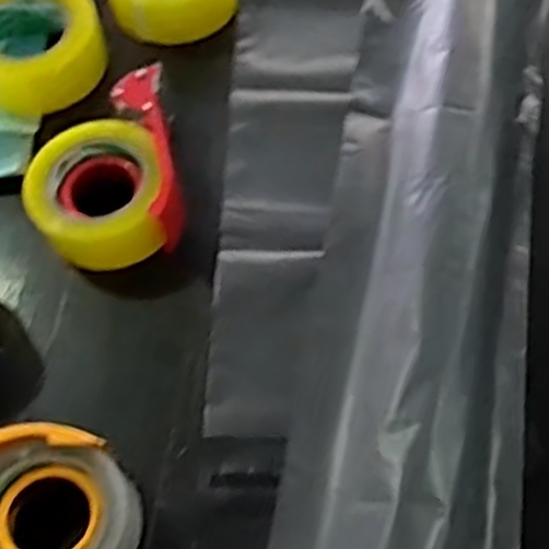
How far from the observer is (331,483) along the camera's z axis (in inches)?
19.90

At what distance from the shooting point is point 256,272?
0.663m

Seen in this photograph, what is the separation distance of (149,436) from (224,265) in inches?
6.25

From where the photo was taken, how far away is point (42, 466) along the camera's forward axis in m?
0.561

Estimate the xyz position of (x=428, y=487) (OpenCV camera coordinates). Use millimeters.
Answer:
(101, 140, 510)

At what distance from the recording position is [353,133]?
67.0cm

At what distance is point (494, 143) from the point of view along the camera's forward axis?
66.7 cm

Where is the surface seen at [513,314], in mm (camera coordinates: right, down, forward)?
(186, 31, 609)

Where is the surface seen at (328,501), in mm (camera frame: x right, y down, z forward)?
(34, 145, 499)

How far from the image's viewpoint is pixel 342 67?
0.788 metres

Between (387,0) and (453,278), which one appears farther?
(387,0)

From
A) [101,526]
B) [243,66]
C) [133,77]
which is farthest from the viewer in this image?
[243,66]

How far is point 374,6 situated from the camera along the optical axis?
73.2cm

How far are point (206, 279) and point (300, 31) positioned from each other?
287 mm

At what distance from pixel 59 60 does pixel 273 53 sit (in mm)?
201

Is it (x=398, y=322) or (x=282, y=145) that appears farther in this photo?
(x=282, y=145)

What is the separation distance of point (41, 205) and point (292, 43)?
0.298 meters

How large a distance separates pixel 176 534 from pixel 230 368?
0.435 ft

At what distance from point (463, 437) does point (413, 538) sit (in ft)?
0.272

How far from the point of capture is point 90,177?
2.305ft

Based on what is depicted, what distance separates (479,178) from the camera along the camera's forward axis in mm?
643

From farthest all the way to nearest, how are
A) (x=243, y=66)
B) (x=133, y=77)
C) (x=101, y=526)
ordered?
1. (x=243, y=66)
2. (x=133, y=77)
3. (x=101, y=526)

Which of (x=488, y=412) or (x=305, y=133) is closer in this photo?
(x=488, y=412)
